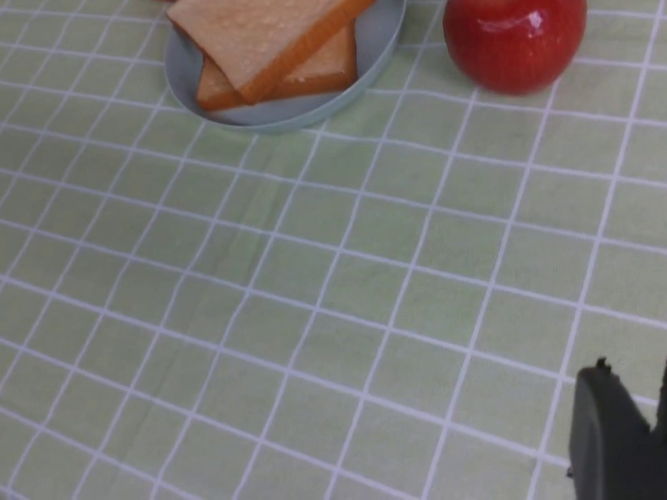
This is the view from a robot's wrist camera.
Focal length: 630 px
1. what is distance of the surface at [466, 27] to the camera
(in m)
0.348
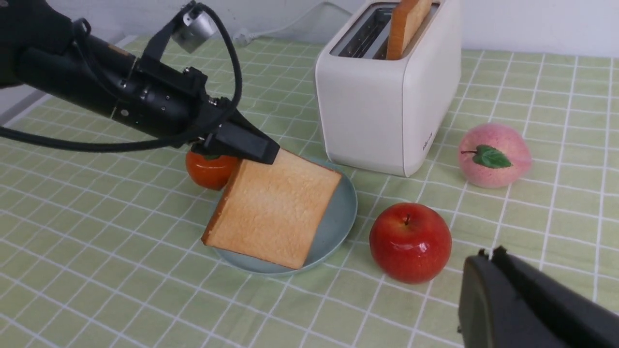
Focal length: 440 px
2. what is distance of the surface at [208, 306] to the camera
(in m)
0.485
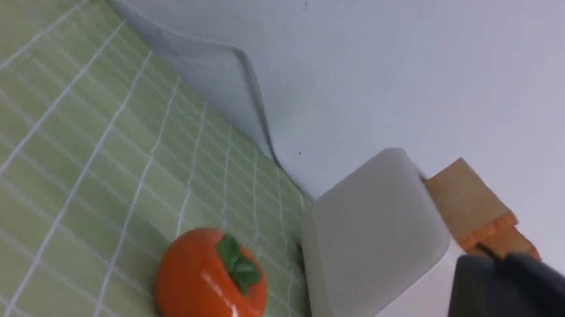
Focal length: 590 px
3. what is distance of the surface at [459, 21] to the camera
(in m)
0.781
